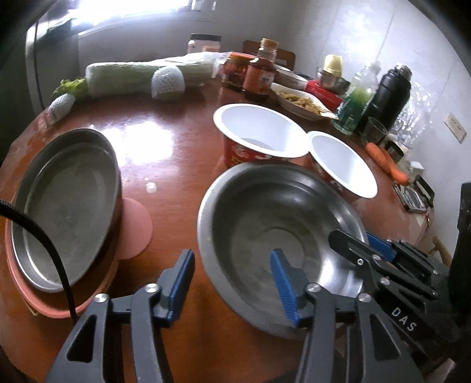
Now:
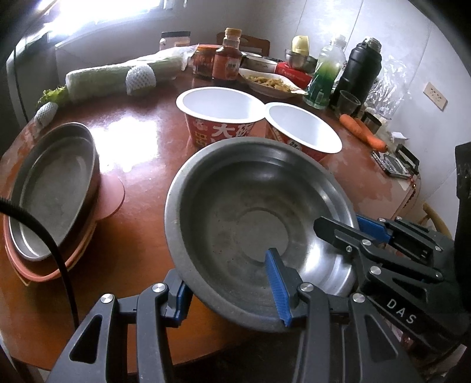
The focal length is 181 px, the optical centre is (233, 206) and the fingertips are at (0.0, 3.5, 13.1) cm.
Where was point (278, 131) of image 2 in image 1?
[321, 169]
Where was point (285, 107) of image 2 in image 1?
[325, 138]
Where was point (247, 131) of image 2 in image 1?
[286, 160]
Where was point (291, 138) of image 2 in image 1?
[333, 177]
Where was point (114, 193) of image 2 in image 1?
[141, 225]
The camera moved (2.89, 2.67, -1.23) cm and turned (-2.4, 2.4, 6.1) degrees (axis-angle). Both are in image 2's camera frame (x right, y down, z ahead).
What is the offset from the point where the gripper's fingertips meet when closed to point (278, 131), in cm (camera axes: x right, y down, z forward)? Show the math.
Same point in image 1: (321, 169)
Lens distortion: too large to triangulate
Depth by eye ≈ 17.7 cm
Right of the camera ≈ 4.7 cm
Down from the camera ≈ -7.9 cm
From the fingertips = (right, down, depth) − fingertips = (4.7, -7.9, 17.7) − (0.0, 3.5, 13.1) = (4.7, -11.4, 4.6) cm
Would the fingertips close on that exact spot? no
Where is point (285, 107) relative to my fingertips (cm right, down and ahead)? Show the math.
Same point in image 1: (325, 138)
Lens distortion: too large to triangulate
Depth by eye ≈ 21.6 cm
Right of the camera ≈ 7.1 cm
Down from the camera ≈ -13.6 cm
From the fingertips = (right, down, depth) − fingertips = (7.1, -13.6, 21.6) − (0.0, 3.5, 13.1) = (7.1, -17.1, 8.5) cm
Would the fingertips close on that exact spot? no
